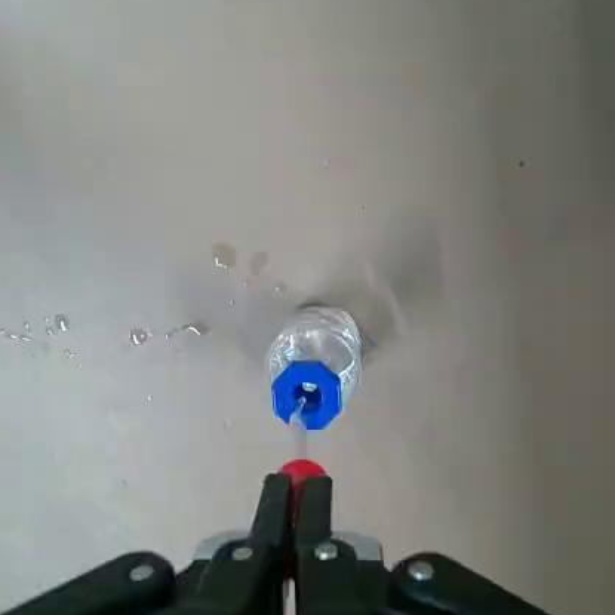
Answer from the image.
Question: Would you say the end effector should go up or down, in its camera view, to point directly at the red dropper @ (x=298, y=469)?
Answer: up

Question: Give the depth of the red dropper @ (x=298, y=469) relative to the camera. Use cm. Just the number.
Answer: 15.1

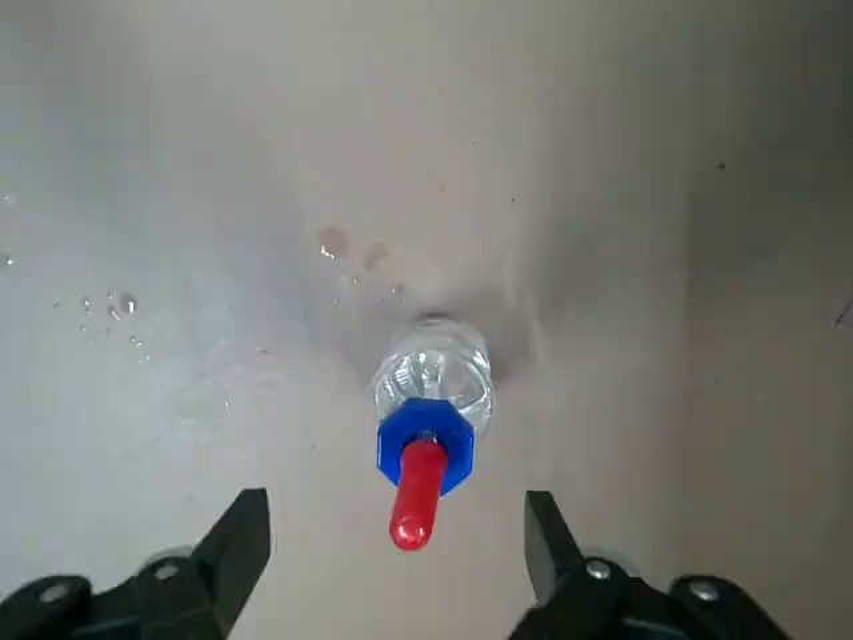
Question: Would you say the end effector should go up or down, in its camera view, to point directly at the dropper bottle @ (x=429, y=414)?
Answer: up

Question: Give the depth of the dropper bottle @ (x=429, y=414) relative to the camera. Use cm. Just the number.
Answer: 18.2

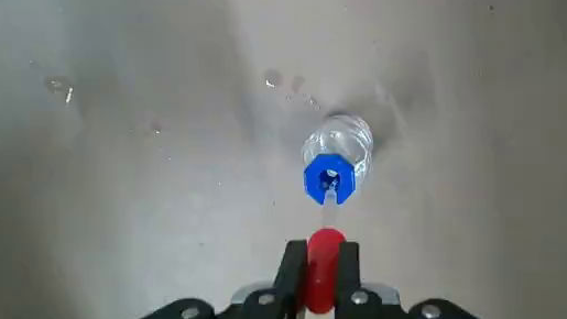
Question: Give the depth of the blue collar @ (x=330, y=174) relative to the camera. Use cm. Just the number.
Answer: 29.6

